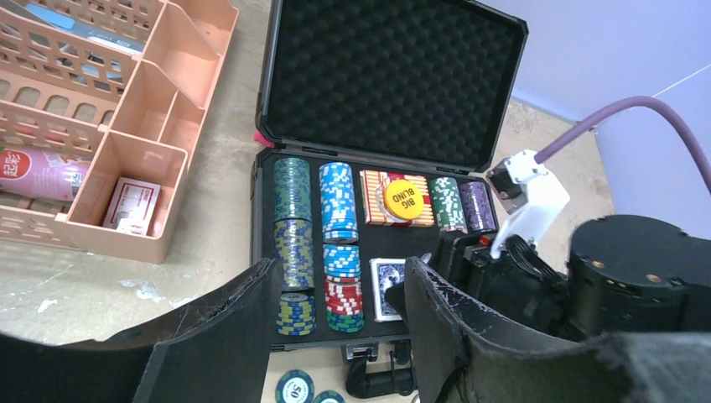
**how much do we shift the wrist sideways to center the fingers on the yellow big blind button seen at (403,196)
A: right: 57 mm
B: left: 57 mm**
A: right: 57 mm

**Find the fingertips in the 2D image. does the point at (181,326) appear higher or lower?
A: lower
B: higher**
A: lower

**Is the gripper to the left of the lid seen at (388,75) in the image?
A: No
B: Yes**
B: Yes

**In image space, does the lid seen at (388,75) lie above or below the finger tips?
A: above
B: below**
A: above

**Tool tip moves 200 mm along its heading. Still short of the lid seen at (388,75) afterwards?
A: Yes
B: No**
A: Yes

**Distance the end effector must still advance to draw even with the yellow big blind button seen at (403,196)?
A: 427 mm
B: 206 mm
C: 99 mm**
B: 206 mm

